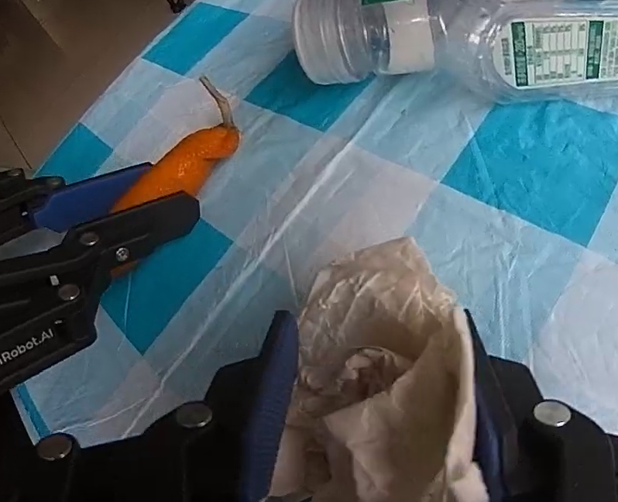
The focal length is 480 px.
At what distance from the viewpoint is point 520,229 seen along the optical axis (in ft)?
0.436

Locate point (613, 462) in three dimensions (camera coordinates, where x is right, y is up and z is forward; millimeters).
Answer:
(48, -36, 60)

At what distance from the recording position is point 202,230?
180 millimetres

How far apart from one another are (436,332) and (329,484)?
42 millimetres

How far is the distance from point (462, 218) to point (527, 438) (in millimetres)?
83

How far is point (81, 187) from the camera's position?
6.82 inches

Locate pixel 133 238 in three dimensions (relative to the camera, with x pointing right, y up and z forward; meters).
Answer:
(-0.061, 0.003, 0.157)

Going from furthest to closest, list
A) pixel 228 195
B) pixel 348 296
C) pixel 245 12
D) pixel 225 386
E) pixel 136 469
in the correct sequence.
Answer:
pixel 245 12
pixel 228 195
pixel 348 296
pixel 225 386
pixel 136 469

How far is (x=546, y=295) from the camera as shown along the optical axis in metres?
0.121

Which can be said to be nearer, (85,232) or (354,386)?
(354,386)

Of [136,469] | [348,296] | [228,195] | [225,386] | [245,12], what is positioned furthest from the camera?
[245,12]

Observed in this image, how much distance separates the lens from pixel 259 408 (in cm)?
8.6

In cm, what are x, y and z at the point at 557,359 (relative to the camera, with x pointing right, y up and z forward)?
(6.5, -3.0, 11.1)

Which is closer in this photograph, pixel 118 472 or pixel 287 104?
pixel 118 472

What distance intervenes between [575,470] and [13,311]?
136 mm

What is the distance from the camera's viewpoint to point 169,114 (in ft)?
0.744

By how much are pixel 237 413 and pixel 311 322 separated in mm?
37

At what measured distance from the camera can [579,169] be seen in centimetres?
13.3

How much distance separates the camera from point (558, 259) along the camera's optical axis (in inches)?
4.87

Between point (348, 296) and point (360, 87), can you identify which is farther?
point (360, 87)

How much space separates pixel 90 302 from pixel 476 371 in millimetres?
105

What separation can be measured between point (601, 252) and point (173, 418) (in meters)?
0.119

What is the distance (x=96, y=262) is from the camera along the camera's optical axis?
140 mm
